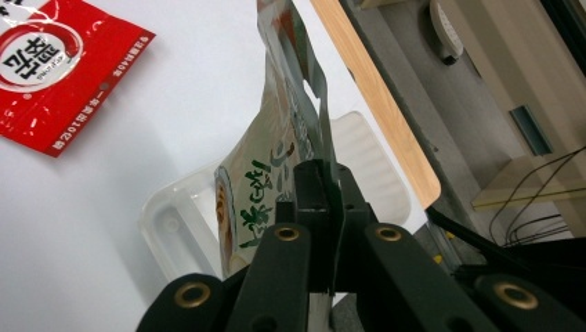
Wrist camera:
**Question:** Estimate the distance that separates the tub near (x=176, y=228) and the spot at pixel (x=332, y=287). (Unit: cm) Just the number.
**Answer:** 24.3

**Question:** what depth is the tub near (x=176, y=228) at
(Unit: cm) Just the number.
**Answer:** 28.8

**Question:** What's the length of the vector from the spot at pixel (x=101, y=133) to the spot at pixel (x=445, y=96) (cm)? Just the number.
**Answer:** 174.7

**Question:** What distance separates the spot at pixel (x=565, y=173) from the camera (cm)? Just the number.
**Answer:** 114.4

